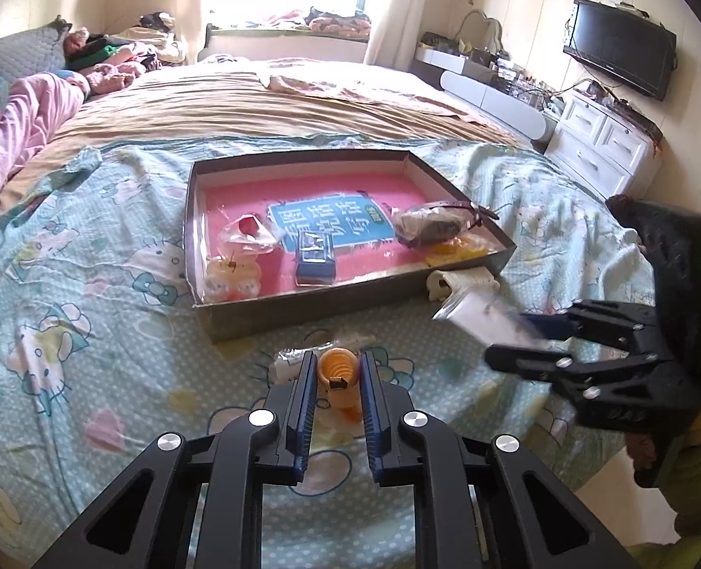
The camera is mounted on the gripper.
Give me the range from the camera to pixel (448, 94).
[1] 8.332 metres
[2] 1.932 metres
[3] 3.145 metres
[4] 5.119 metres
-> 2
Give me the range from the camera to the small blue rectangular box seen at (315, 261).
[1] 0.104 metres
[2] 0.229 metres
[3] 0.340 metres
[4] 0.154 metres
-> 2
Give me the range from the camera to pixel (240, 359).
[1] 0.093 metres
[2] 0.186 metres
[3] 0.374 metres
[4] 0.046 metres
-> 2
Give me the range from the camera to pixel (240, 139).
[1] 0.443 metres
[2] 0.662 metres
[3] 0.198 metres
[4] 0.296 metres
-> 1
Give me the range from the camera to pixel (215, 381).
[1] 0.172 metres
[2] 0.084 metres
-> 1
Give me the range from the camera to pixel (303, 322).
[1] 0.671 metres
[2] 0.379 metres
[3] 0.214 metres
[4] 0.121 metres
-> 3
